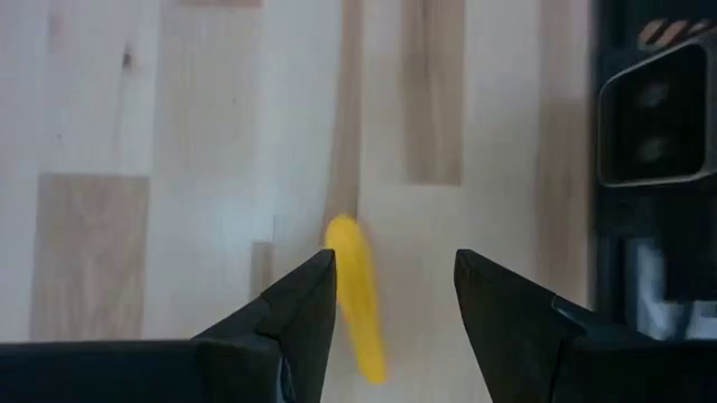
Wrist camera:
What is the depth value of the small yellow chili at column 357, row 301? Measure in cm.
14.2
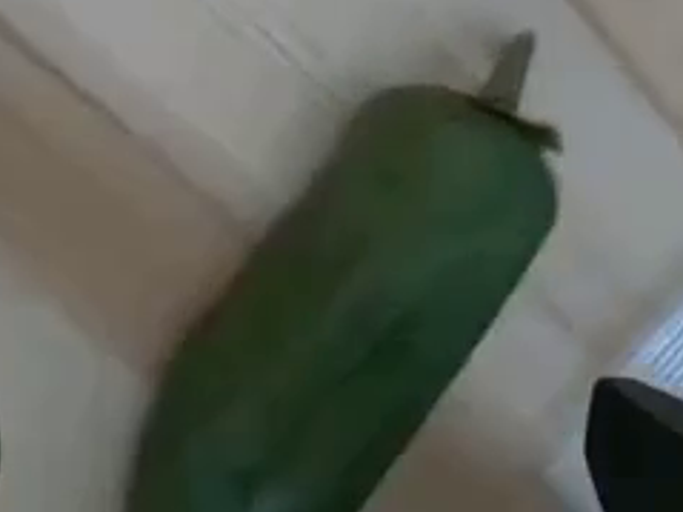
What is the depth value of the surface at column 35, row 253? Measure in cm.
16.7
